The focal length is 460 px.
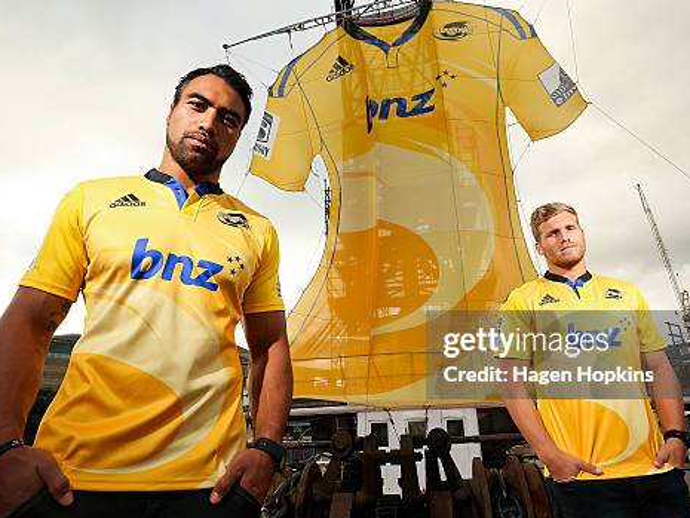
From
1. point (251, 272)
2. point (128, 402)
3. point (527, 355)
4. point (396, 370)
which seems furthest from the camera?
point (396, 370)

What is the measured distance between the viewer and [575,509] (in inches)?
81.8

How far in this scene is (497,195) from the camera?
9.08 meters

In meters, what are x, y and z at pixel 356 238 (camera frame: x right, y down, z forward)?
(0.24, -0.42, 9.24)

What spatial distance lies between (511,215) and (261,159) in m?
5.16

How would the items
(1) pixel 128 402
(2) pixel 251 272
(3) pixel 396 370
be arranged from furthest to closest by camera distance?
(3) pixel 396 370 → (2) pixel 251 272 → (1) pixel 128 402

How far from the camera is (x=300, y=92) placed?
32.6 ft

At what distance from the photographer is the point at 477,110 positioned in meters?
9.17

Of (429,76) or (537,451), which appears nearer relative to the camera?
(537,451)

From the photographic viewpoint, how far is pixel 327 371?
834 cm

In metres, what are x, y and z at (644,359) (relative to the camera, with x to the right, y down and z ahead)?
(1.60, 0.54, 2.48)

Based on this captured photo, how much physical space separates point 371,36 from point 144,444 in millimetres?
10338

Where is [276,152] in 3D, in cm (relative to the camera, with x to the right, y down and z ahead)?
(-143, -225, 970)

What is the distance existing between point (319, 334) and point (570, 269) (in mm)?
6440

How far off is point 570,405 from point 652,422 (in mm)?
405

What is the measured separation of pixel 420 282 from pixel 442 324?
2.81 ft

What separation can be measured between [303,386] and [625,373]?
6466mm

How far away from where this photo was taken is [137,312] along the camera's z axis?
64.1 inches

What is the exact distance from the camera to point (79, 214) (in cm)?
175

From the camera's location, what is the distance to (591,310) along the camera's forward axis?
245cm

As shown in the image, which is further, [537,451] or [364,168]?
[364,168]

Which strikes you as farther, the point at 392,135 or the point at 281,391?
the point at 392,135

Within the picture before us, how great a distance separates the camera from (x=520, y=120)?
8.75m
